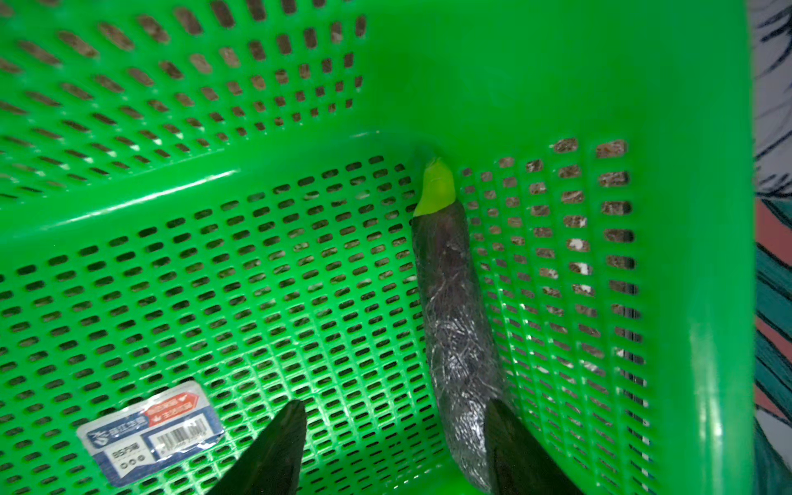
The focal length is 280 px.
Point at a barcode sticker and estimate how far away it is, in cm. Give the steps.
Pixel: (149, 428)
Edge pixels: (138, 403), (165, 467)
Span in pixels = √((165 - 138)² + (467 - 403)²) = 69 px
Actual span ≈ 3.5 cm
Distance = focal length · actual span / span in pixels = 280 · 3.5 / 69 = 14.2 cm
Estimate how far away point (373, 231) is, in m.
0.144
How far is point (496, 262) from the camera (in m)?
0.140
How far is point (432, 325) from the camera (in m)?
0.138
